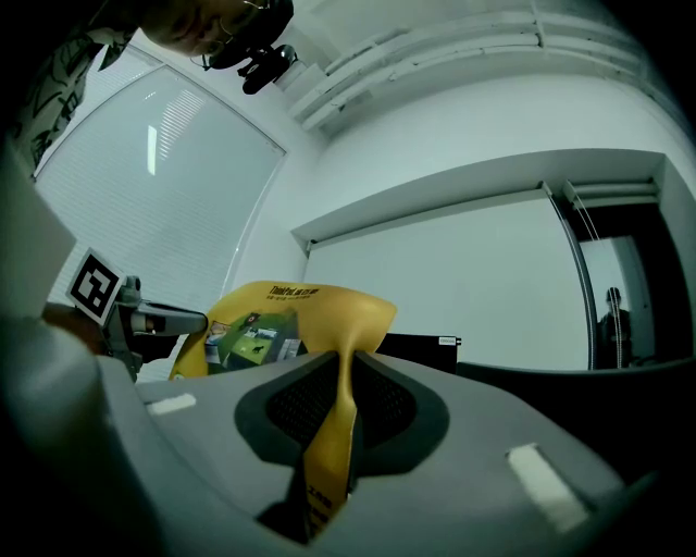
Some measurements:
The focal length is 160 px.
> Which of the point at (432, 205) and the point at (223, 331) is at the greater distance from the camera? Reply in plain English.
Of the point at (432, 205) and the point at (223, 331), the more distant from the viewpoint is the point at (432, 205).
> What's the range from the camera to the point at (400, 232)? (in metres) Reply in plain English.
The image puts the point at (400, 232) at a depth of 0.701 m.
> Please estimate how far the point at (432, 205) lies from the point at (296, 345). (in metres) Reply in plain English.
distance from the point at (432, 205) to the point at (296, 345) is roughly 0.744 m
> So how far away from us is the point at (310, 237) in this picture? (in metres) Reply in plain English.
The scene depth at the point at (310, 237) is 1.046 m.
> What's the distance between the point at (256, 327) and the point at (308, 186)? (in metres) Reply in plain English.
Taking depth into account, the point at (256, 327) and the point at (308, 186) are 1.236 m apart.
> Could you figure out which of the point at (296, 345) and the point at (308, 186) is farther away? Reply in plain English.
Between the point at (296, 345) and the point at (308, 186), the one lying at greater depth is the point at (308, 186).
